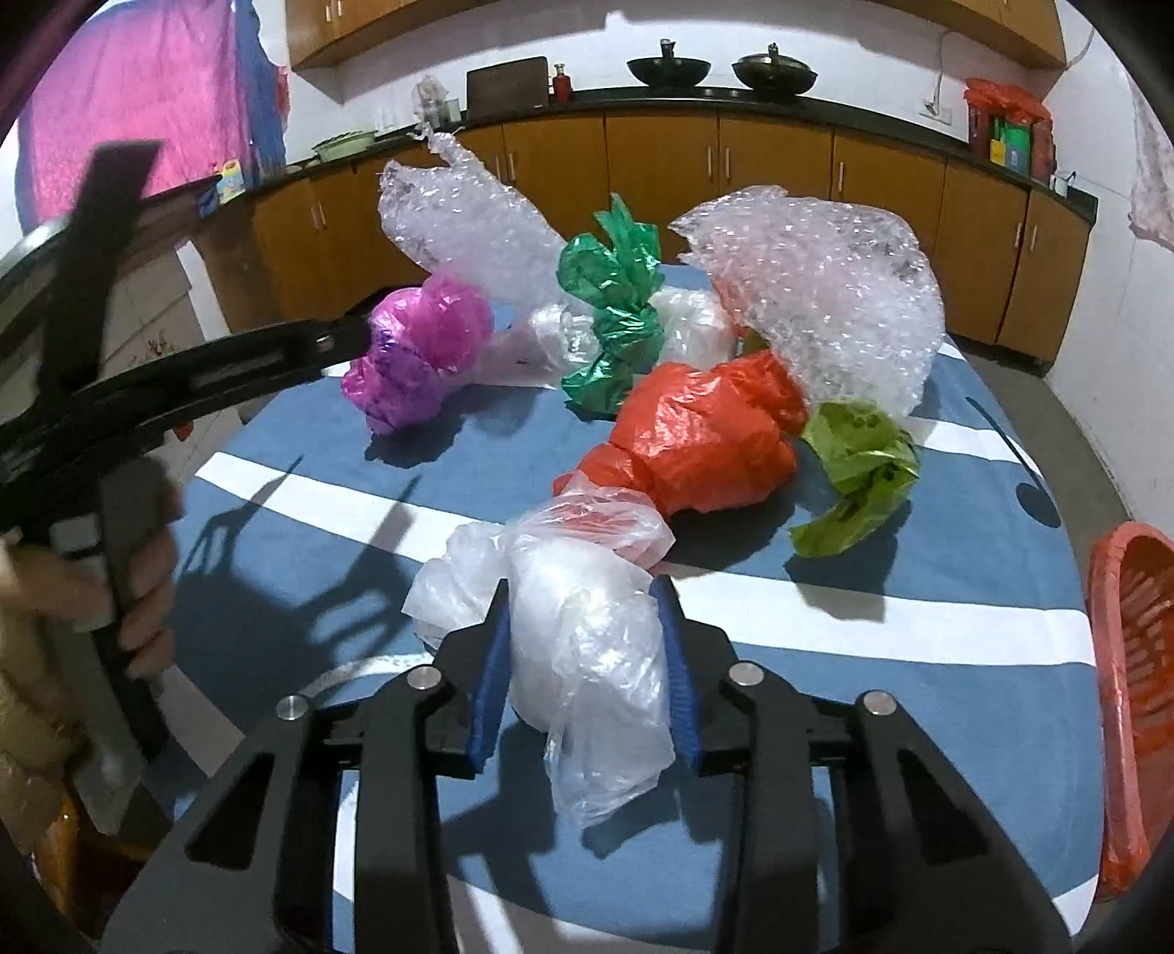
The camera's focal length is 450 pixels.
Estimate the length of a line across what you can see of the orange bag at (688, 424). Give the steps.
Actual size ≈ 5.7 cm
Endpoints: (679, 363), (703, 513)
Size in the image = sqrt((703 - 679)^2 + (513 - 363)^2) = 152 px
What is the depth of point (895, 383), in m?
0.161
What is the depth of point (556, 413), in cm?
25.0
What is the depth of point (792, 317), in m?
0.160
